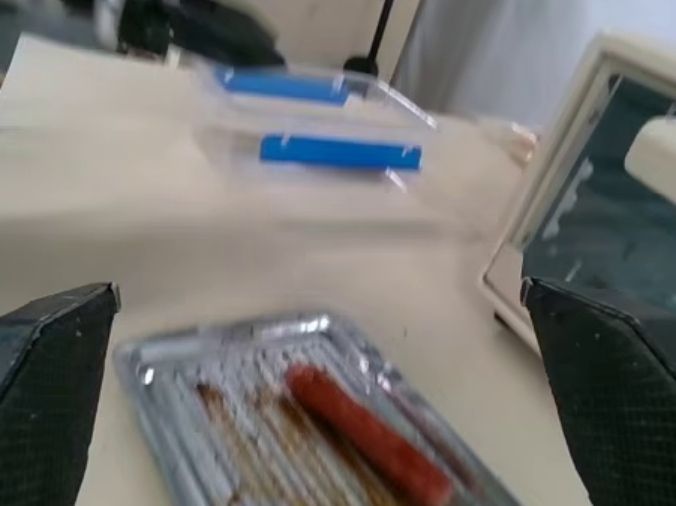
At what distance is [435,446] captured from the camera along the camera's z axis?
0.936 feet

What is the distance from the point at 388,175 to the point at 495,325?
9.48 inches

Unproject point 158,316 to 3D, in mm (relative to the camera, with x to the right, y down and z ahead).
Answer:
(-103, 36, 330)

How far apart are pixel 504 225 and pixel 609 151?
0.074 meters

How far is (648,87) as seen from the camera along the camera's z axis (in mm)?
308

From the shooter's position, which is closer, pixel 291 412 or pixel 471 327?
pixel 291 412

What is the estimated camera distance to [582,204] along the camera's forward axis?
0.370m

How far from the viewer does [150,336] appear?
0.310 meters

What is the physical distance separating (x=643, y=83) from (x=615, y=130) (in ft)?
0.111

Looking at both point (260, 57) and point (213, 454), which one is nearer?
point (213, 454)

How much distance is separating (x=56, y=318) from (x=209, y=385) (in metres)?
0.222

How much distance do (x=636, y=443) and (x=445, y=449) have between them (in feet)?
0.737

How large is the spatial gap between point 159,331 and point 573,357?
26.7 centimetres

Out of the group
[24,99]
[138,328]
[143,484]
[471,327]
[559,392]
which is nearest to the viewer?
[559,392]

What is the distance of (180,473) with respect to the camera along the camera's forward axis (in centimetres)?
24.0

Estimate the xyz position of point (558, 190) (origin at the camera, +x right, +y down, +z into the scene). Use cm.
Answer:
(13.5, -3.8, 37.2)

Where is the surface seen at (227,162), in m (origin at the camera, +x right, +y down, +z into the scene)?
(-0.102, -0.083, 0.537)

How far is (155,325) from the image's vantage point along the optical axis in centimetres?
32.3

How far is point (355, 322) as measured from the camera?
0.371m

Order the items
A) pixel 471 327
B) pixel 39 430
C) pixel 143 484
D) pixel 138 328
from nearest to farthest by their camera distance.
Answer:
pixel 39 430, pixel 143 484, pixel 138 328, pixel 471 327

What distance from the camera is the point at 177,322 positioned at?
1.083 ft

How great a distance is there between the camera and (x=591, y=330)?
83mm

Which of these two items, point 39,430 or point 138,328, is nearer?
point 39,430
